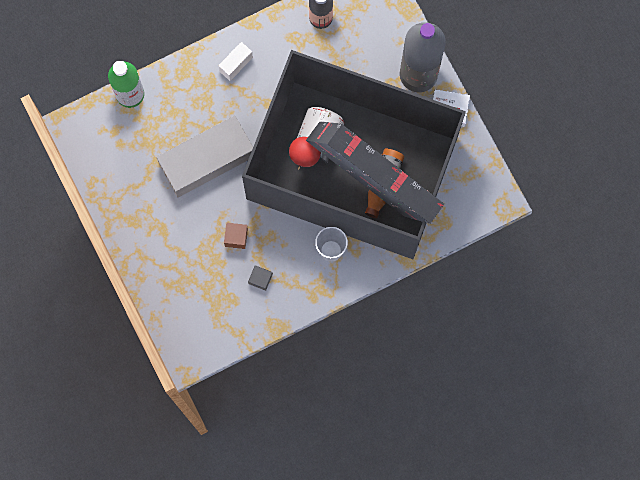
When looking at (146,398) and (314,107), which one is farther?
(146,398)

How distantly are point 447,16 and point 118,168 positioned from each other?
4.691 feet

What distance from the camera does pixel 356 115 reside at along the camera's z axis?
3749 mm

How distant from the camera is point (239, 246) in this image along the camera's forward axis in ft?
12.030

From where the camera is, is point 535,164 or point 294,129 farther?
point 535,164

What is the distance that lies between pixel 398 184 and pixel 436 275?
1.228m

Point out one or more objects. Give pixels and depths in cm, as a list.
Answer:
- box (205,156): 366.8 cm

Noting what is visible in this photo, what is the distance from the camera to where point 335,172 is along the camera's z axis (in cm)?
372.2

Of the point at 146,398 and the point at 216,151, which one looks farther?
the point at 146,398

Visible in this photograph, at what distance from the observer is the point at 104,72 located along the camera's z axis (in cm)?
475.0

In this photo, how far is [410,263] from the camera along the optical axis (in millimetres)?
3683

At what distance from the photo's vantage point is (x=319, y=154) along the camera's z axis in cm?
359.8

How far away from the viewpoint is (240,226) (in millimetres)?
3652

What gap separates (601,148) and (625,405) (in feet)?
2.417

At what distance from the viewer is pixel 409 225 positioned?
369.8 cm

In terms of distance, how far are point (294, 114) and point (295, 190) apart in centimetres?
17.8

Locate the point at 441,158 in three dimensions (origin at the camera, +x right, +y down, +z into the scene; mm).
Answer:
(275, -185, 3729)

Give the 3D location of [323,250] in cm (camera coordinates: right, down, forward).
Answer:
(0.8, 2.4, 368.5)
